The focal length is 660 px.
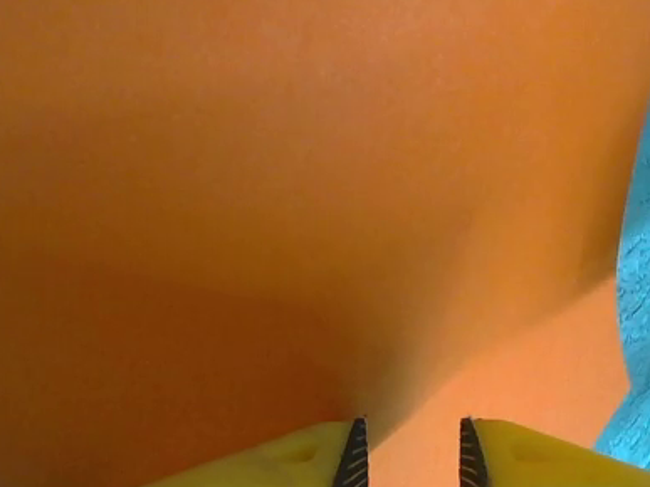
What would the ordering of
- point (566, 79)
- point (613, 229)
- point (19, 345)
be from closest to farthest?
1. point (19, 345)
2. point (566, 79)
3. point (613, 229)

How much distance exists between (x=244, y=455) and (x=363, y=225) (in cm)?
3.1

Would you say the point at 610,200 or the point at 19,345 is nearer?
the point at 19,345

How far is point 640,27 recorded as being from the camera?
0.123 metres

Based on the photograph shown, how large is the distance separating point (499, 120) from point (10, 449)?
0.075 m

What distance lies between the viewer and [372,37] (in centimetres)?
7.9

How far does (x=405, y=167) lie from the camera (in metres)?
0.087

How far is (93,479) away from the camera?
2.87 inches

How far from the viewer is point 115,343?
7.0cm

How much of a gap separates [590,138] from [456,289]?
0.143ft

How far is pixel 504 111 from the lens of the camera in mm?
98

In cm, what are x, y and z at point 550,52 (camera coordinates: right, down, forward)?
(3.7, -3.2, 10.4)

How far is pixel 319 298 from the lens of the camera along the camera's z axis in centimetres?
8.4

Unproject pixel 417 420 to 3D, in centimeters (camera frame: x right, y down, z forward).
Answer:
(1.5, 2.8, 10.3)

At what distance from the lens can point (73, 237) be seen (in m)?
0.064

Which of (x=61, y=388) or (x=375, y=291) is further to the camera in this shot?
(x=375, y=291)

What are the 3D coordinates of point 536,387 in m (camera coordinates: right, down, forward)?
(0.041, 0.028, 0.125)

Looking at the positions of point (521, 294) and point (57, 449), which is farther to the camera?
point (521, 294)

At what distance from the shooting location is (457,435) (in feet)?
0.365

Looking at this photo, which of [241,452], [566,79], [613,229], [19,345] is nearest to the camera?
[19,345]

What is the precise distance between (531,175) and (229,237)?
0.057 metres
